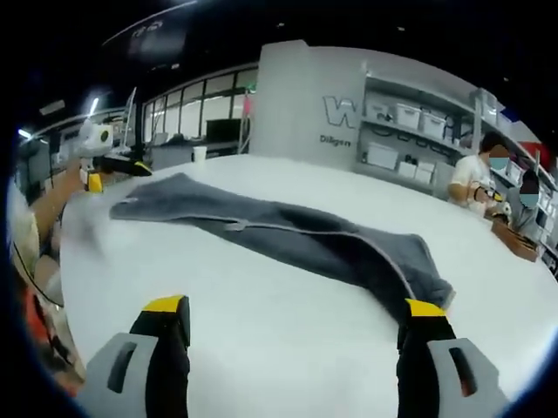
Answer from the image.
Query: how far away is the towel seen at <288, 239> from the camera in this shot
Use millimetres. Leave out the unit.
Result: 278
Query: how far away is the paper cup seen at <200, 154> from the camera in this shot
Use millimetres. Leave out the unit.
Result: 812
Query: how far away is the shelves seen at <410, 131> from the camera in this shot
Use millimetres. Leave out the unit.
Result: 1486
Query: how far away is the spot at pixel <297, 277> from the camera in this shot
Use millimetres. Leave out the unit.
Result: 223
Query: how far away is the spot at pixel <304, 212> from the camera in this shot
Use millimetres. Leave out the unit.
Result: 296
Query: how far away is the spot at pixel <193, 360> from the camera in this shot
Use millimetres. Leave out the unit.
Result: 104
